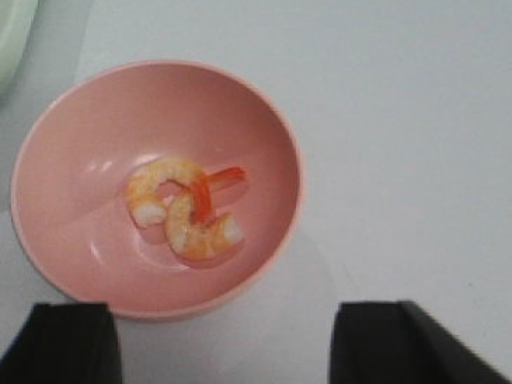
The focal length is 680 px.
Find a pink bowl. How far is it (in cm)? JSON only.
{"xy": [136, 114], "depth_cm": 36.5}
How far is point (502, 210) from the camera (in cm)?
37.0
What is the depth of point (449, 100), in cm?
40.7
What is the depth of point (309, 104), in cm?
40.7
